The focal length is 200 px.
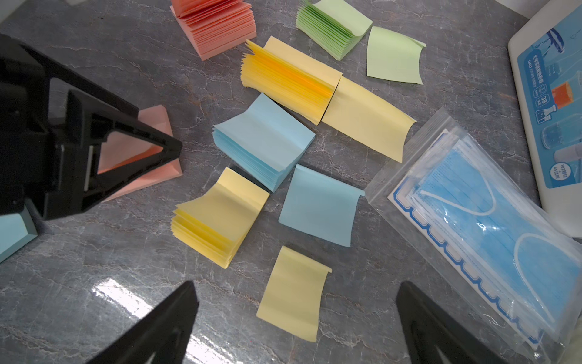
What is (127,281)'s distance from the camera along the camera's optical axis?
18.8cm

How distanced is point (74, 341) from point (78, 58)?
0.279m

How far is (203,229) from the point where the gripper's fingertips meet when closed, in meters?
0.107

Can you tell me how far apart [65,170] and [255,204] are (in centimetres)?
13.4

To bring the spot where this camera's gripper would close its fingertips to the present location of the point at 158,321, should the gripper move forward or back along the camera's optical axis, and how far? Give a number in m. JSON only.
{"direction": "back", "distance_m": 0.023}

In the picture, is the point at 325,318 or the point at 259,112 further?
the point at 259,112

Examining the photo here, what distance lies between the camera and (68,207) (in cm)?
12.7

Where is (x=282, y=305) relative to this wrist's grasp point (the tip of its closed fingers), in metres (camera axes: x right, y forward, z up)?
(-0.013, 0.090, -0.057)

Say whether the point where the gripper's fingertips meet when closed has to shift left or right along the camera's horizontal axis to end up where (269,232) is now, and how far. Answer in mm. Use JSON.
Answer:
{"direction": "left", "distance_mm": 28}

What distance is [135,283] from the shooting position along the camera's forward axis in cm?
18.9

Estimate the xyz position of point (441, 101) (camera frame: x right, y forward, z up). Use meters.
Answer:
(0.206, 0.290, 0.099)

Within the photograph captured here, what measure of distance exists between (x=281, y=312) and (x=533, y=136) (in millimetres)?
366

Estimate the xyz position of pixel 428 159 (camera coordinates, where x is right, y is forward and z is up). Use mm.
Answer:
(161, 250, 20)

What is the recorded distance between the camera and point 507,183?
0.815ft

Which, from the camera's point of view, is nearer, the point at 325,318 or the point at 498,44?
the point at 325,318

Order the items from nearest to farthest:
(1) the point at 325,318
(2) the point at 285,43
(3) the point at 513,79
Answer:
(1) the point at 325,318 → (2) the point at 285,43 → (3) the point at 513,79

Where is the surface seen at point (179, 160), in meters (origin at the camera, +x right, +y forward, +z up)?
(-0.128, 0.225, 0.017)

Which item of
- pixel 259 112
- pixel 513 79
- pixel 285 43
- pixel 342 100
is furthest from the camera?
pixel 513 79

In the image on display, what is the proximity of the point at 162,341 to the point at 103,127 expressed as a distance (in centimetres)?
12.8

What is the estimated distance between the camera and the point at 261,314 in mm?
177

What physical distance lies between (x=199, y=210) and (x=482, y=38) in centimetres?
48.5

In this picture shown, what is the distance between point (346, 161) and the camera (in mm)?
248

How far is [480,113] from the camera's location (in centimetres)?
29.2

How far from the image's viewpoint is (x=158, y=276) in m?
0.192

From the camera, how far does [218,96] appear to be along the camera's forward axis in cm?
25.2

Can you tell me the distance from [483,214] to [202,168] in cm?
31.9
